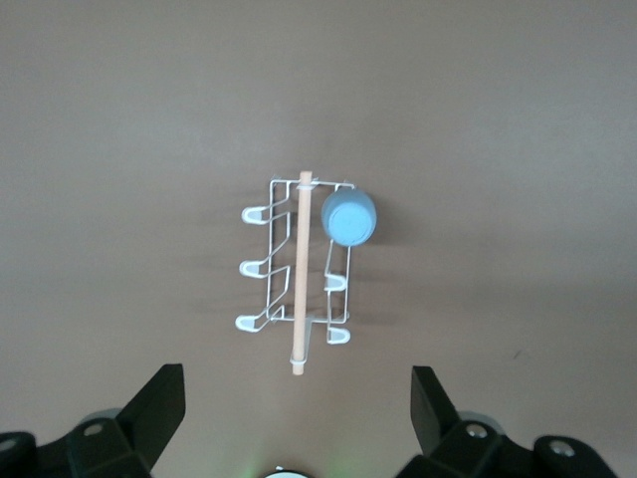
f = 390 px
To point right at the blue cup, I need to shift 4.2 cm to the right and 7.1 cm up.
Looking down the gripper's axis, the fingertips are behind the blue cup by 29.9 cm.
